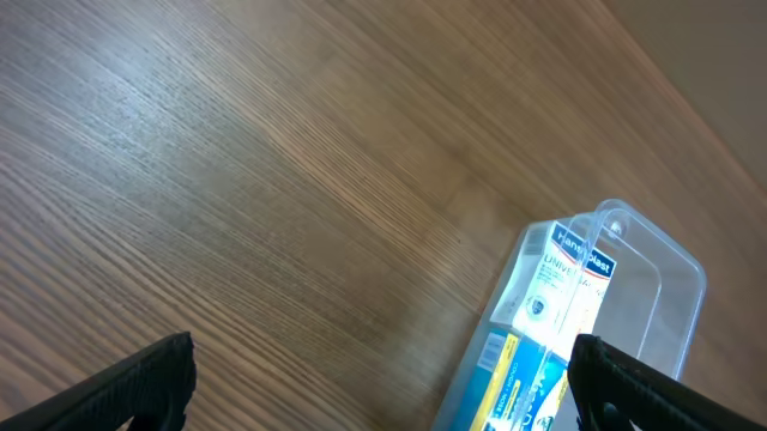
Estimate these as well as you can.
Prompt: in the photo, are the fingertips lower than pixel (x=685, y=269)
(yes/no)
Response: Yes.

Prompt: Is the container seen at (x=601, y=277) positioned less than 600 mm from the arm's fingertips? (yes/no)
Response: Yes.

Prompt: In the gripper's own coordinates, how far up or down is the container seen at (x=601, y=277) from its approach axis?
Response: 134 mm down.

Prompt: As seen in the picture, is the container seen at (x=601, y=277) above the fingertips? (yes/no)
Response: Yes.

